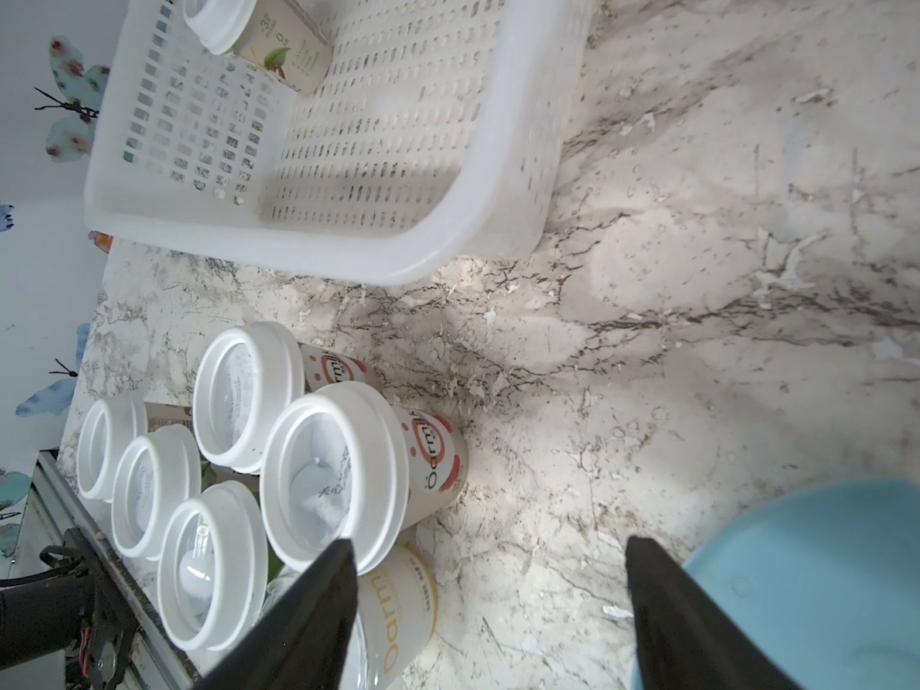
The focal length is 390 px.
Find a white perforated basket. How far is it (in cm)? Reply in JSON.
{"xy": [386, 174], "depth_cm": 26.8}
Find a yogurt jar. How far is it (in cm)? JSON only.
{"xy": [363, 467], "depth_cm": 14.0}
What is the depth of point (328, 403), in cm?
15.2
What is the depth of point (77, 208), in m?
0.574
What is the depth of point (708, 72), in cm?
17.4
